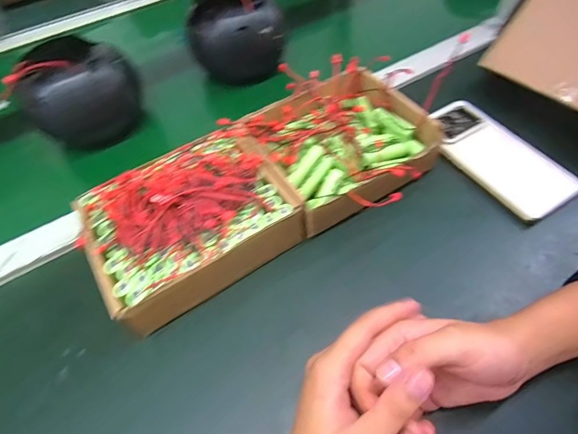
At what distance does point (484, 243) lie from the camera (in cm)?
33.4

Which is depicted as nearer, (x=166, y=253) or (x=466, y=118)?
(x=166, y=253)

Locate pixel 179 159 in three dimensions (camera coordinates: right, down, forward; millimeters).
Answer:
(-107, -57, 367)

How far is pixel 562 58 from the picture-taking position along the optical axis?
0.403 meters

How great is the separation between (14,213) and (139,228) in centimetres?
59.2

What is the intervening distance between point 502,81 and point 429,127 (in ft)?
0.420

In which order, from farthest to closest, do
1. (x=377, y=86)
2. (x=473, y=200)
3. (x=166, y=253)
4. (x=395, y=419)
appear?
(x=377, y=86) → (x=473, y=200) → (x=166, y=253) → (x=395, y=419)

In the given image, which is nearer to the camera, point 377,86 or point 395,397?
point 395,397

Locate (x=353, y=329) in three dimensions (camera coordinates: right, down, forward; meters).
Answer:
(0.042, 0.073, 0.240)

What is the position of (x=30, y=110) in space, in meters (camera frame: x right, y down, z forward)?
(-0.277, -0.114, 0.407)

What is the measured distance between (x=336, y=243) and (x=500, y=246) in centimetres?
14.9

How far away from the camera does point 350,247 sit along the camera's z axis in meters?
0.358

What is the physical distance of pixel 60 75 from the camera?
1.347ft

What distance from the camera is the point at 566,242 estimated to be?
336 millimetres

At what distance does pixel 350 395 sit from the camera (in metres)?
0.228

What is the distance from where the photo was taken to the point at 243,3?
48.0cm

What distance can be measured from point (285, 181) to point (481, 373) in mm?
209

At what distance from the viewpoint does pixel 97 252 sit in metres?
0.309

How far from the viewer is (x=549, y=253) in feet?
1.081

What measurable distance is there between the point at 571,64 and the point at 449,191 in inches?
8.03

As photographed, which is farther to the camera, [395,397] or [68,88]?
[68,88]

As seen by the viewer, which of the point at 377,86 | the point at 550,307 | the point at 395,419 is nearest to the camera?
the point at 395,419

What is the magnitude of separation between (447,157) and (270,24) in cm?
27.0
